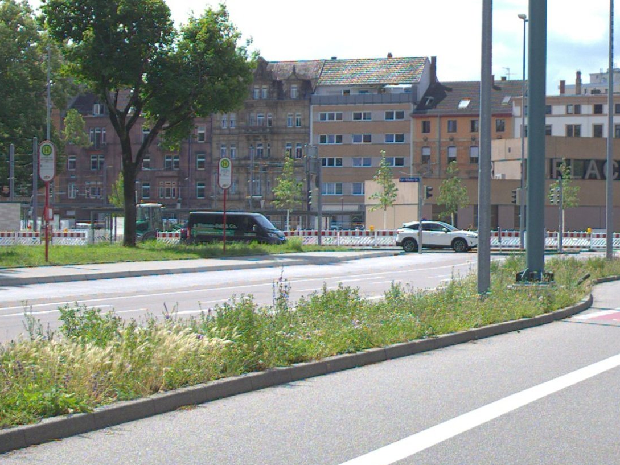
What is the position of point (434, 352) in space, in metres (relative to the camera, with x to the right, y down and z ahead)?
(1.27, 1.21, 19.94)

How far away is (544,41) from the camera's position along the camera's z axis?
3413 centimetres

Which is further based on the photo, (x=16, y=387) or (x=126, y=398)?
(x=126, y=398)

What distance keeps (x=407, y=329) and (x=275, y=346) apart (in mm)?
4455

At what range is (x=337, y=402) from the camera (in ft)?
47.5

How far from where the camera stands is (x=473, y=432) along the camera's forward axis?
12899 millimetres

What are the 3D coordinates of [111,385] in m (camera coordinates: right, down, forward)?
(-1.28, 0.98, 12.63)

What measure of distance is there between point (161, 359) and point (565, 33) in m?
21.3

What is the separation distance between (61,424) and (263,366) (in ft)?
13.6

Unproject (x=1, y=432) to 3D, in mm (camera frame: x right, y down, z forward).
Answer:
(-1771, 1141, 11271)

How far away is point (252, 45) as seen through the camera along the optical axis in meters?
77.1

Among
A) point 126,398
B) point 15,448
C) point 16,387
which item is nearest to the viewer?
point 15,448

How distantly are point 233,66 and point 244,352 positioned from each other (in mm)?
60769

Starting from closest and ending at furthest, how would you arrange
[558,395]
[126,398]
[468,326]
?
[126,398] → [558,395] → [468,326]

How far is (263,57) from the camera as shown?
253 feet

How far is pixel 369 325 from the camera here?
19.4 meters

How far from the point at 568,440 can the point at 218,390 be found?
2.87 m

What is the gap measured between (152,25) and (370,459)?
209ft

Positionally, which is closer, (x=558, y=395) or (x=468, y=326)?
(x=558, y=395)

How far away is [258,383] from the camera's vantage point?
15083mm

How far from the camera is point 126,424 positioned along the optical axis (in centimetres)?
1258

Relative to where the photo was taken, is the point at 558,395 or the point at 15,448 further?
the point at 558,395

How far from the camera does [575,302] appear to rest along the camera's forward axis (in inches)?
1170
